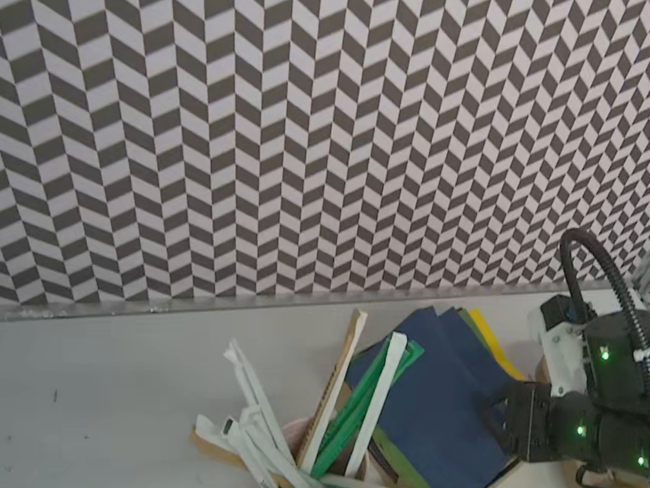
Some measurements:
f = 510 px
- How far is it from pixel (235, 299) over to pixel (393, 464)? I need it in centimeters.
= 30.8
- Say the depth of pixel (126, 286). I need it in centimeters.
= 71.4
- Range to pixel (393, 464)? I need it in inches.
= 22.3
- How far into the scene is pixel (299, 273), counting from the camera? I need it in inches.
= 29.6
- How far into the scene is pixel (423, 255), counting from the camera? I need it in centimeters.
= 77.0
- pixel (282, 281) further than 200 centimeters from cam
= Nope
